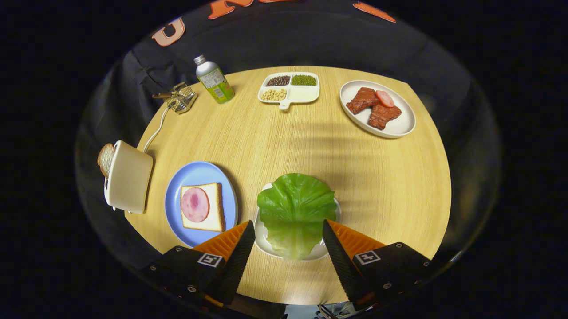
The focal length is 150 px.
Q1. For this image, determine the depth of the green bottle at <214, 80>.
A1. 280mm

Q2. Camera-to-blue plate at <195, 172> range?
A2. 274mm

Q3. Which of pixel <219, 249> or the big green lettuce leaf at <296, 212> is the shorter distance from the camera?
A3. Pixel <219, 249>

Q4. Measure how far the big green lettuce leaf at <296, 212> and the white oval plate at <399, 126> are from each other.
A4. 315mm

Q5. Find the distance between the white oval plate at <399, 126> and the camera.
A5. 258mm

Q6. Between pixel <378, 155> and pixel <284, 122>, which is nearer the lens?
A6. Pixel <378, 155>

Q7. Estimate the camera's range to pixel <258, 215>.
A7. 234mm

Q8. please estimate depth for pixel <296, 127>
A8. 296mm

